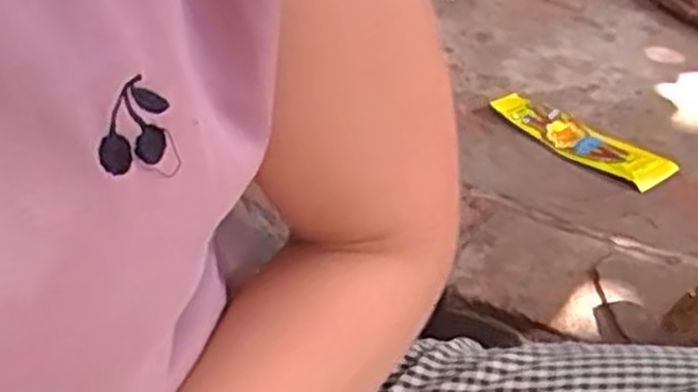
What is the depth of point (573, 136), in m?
0.755
